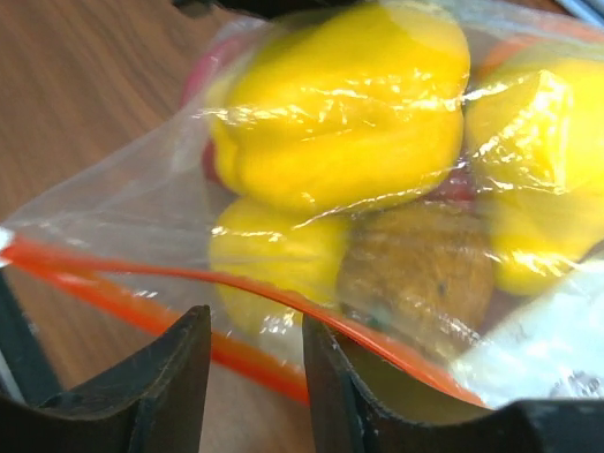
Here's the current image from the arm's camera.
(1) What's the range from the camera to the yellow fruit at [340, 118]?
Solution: 15.4 cm.
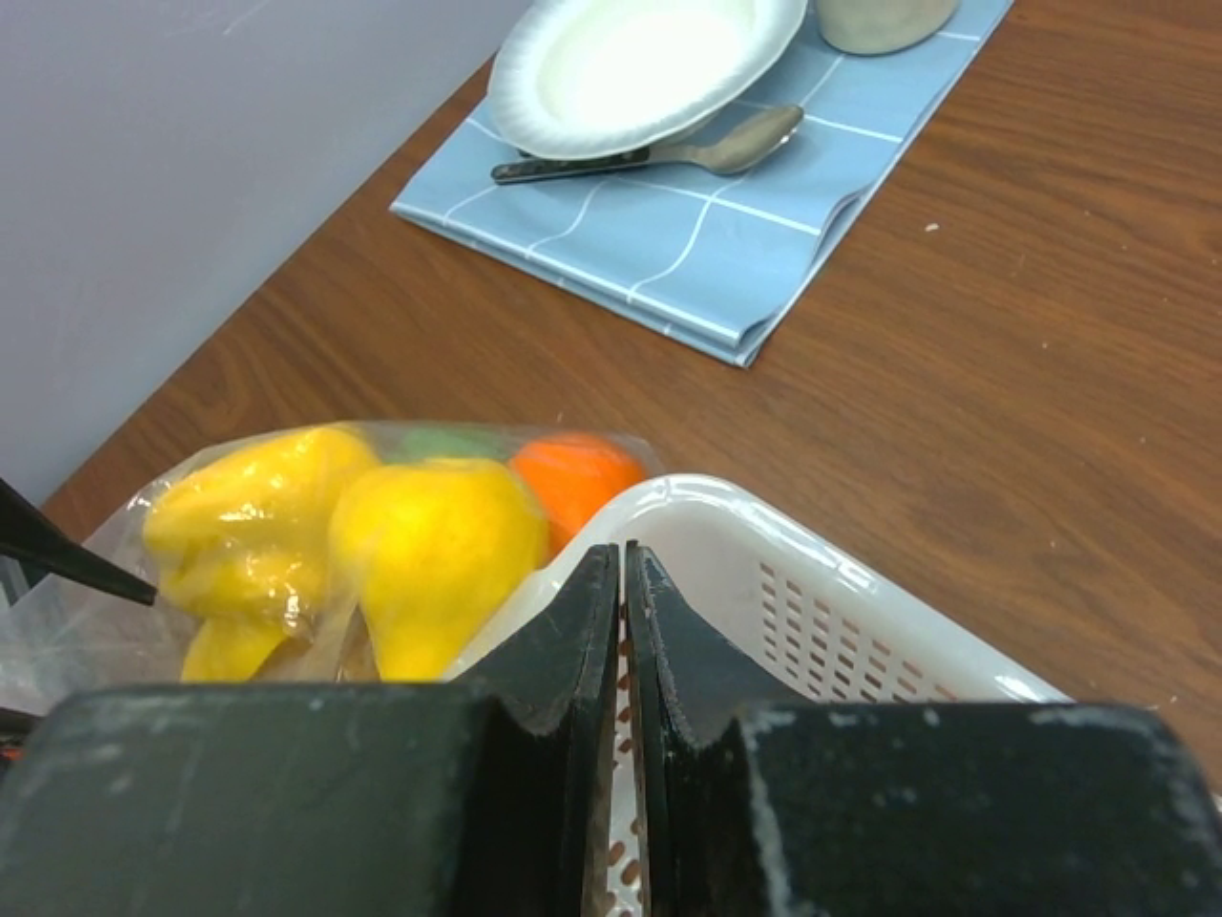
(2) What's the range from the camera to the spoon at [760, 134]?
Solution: 41.5 cm.
